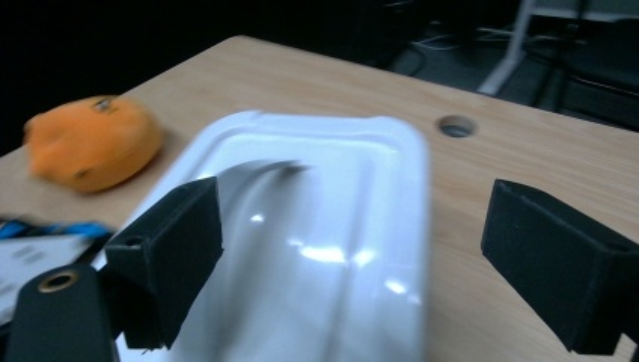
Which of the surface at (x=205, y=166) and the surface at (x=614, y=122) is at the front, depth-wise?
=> That would be the surface at (x=205, y=166).
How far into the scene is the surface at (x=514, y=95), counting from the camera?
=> The depth is 1507 millimeters.
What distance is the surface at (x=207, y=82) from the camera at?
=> Roughly 603 millimeters.
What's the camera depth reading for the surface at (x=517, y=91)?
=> Looks like 1527 millimeters.
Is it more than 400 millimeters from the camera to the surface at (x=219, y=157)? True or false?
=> False
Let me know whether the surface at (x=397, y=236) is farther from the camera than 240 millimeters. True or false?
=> False
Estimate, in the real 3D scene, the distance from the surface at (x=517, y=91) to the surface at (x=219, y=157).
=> I get 1690 millimeters.
